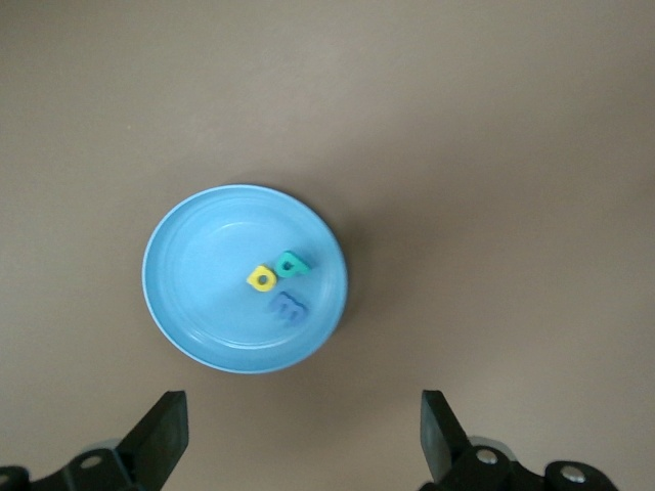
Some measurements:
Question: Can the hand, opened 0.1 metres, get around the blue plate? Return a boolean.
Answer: false

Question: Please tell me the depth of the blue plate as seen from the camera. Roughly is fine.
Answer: Relative to the camera, the blue plate sits at a depth of 0.39 metres.

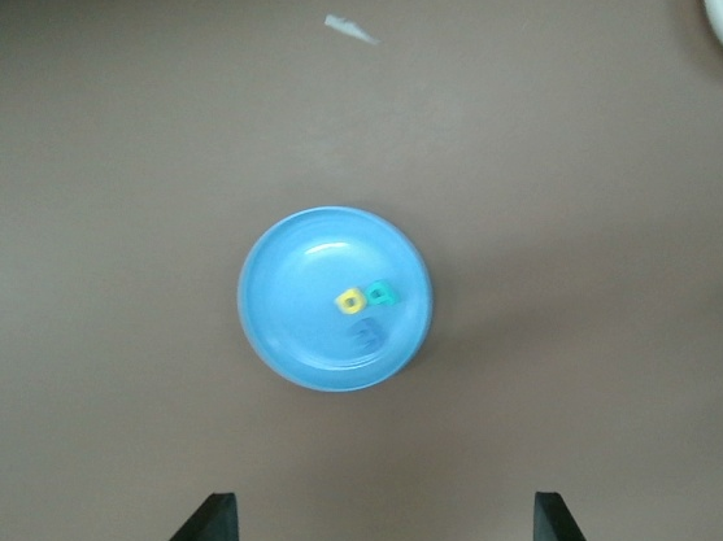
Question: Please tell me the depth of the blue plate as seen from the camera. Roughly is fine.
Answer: Relative to the camera, the blue plate sits at a depth of 0.54 metres.

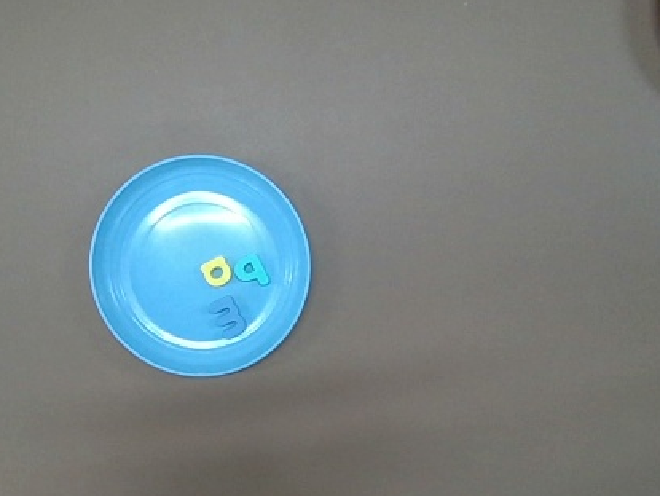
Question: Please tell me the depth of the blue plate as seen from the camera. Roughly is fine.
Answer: Relative to the camera, the blue plate sits at a depth of 0.57 metres.

